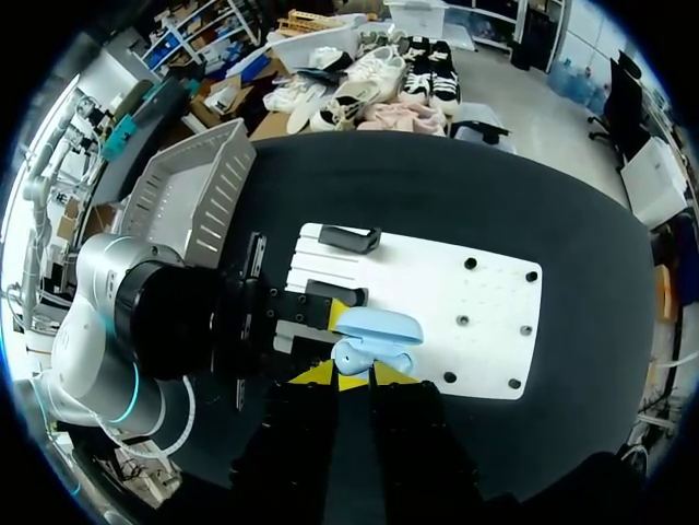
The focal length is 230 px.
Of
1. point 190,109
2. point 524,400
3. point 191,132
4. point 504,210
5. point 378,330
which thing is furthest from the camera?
point 191,132

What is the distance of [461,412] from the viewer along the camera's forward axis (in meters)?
0.203

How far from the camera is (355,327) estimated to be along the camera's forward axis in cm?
11.5

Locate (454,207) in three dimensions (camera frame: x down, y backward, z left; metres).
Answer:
(-0.082, -0.252, -0.122)

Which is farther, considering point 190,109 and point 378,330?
point 190,109

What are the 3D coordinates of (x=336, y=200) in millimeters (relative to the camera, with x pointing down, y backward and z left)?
(-95, -285, 22)

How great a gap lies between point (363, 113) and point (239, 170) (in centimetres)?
45.7

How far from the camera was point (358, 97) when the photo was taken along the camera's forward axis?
533mm

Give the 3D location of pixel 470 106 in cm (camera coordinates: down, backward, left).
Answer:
(-111.5, -108.4, -76.8)

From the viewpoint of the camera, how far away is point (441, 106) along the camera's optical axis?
526 mm

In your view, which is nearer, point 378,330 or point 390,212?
point 378,330

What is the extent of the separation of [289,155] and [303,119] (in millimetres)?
455

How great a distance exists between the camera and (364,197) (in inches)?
10.93

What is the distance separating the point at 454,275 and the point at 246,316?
201mm

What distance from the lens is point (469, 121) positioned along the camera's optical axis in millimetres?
974

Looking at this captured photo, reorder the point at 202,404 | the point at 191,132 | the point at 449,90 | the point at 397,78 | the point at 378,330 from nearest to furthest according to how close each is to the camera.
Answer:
the point at 378,330, the point at 202,404, the point at 449,90, the point at 397,78, the point at 191,132

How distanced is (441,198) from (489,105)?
1.709 metres

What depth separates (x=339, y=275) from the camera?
0.832ft

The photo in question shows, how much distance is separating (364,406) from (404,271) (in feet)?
0.511

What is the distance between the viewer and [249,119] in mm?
1211

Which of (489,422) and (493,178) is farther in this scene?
(493,178)

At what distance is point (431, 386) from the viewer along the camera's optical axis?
0.265 feet

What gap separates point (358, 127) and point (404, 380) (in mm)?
652
